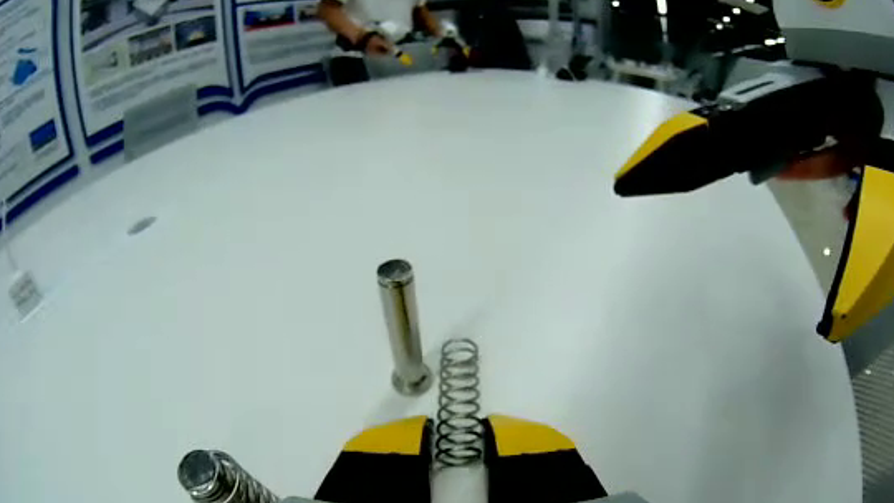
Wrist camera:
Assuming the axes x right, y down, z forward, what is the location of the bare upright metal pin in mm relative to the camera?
(-18, 25, 115)
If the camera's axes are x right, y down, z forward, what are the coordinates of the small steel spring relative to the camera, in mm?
(3, 58, 130)
